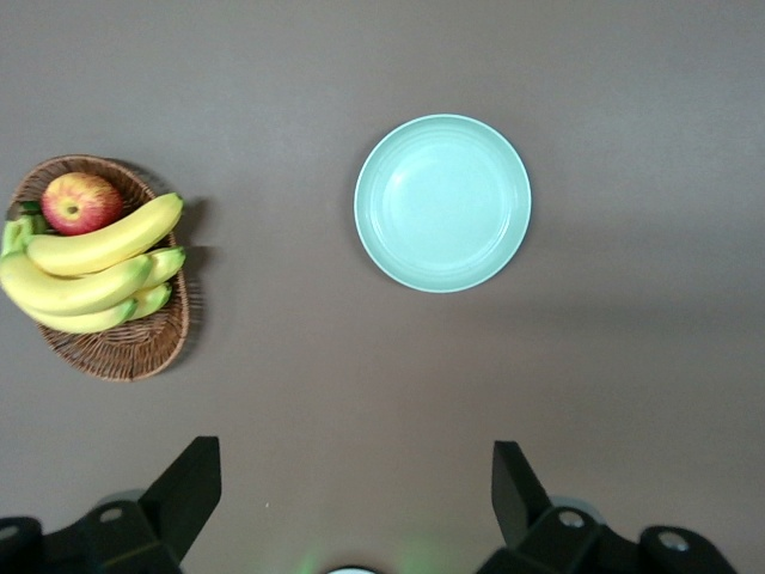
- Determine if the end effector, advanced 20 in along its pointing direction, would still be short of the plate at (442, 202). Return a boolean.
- false
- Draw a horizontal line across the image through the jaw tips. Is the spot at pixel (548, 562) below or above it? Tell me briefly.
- The spot at pixel (548, 562) appears below the jaw tips in the image.
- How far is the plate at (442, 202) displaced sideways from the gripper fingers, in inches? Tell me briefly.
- Just about 3.0 in to the right.
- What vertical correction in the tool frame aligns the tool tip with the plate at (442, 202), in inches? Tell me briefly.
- About 5.2 in up.
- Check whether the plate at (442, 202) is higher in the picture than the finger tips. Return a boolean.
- True.
